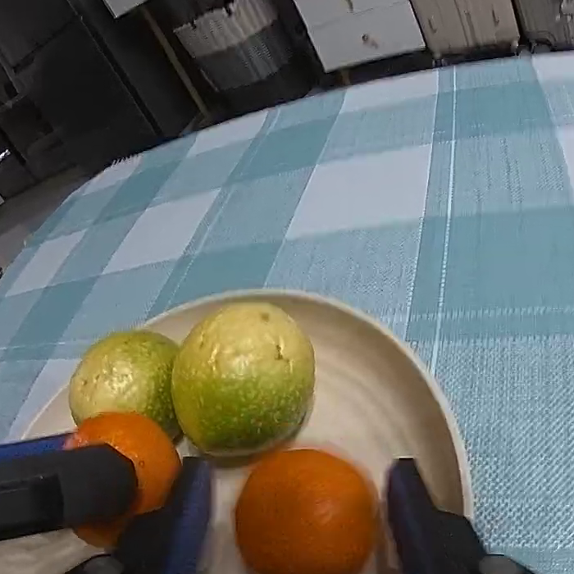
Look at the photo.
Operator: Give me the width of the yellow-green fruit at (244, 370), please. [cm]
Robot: 4.8 cm
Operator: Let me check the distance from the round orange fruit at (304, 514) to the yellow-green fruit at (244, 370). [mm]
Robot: 58 mm
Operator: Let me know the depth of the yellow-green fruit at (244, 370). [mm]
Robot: 158 mm
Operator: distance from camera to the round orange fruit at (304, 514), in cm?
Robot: 11.4 cm
